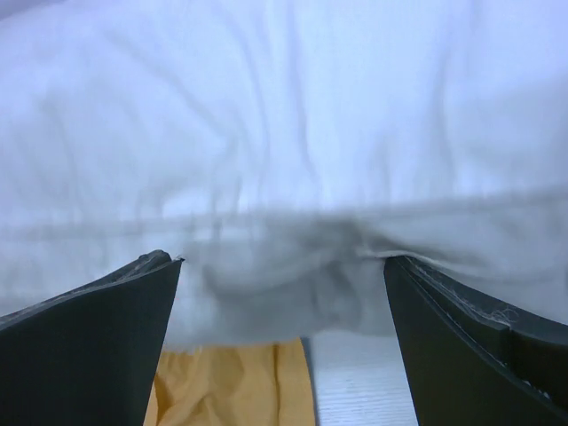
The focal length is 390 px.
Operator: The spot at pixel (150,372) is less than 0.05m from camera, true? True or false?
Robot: false
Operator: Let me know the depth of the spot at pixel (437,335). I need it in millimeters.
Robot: 98mm
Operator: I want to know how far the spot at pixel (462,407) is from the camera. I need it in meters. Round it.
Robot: 0.08m
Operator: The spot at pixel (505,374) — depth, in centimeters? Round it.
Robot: 7cm
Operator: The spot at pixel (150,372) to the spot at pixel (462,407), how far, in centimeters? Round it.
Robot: 9cm
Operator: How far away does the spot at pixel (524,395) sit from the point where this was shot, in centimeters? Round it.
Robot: 6cm
